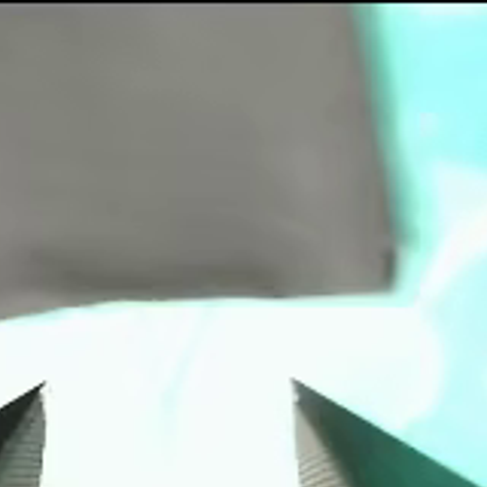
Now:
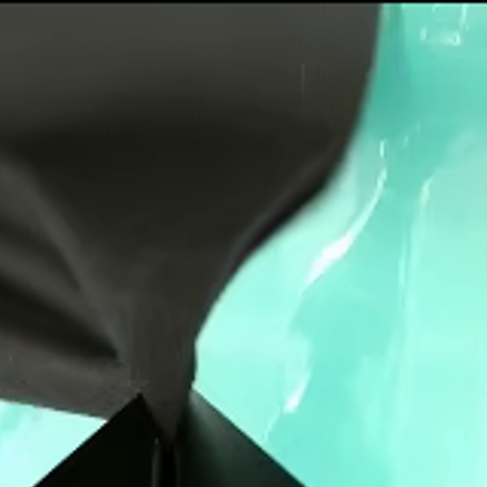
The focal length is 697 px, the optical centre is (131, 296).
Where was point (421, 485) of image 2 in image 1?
out of view
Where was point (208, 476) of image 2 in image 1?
on the gripper
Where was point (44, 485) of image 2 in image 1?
on the gripper
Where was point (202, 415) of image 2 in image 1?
on the gripper
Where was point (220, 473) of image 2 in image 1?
on the gripper
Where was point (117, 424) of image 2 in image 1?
on the gripper
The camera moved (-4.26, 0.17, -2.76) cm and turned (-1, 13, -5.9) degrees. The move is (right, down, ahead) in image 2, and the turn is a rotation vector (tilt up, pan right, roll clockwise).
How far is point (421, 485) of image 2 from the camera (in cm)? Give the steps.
Same point in image 1: out of view, so can't triangulate
Estimated depth ≈ 32.9 cm
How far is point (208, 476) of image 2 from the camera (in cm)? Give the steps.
Same point in image 1: it moves with the camera, so can't triangulate
Estimated depth ≈ 11.8 cm
